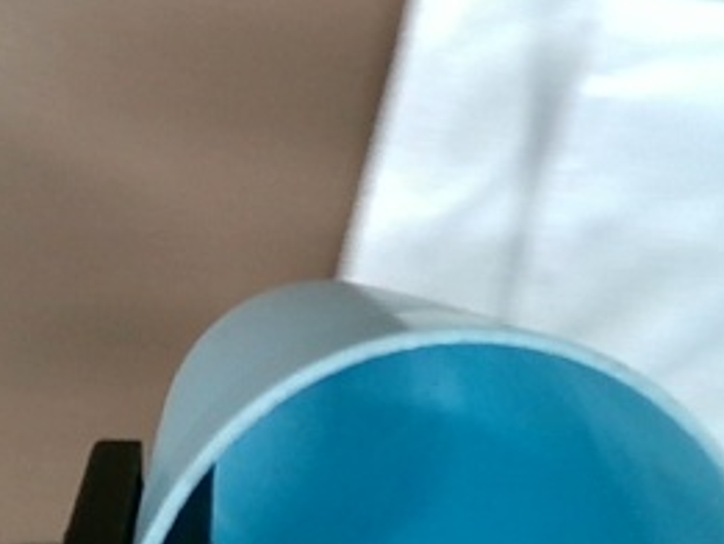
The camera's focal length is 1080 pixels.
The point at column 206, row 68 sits twenty-seven centimetres from the camera.
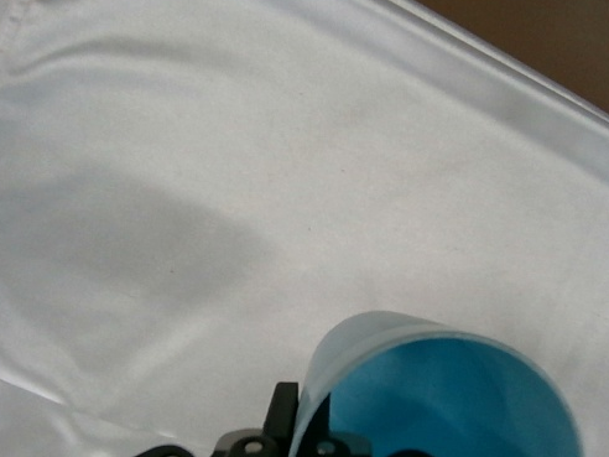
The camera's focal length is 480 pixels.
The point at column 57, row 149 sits thirty-four centimetres from the camera.
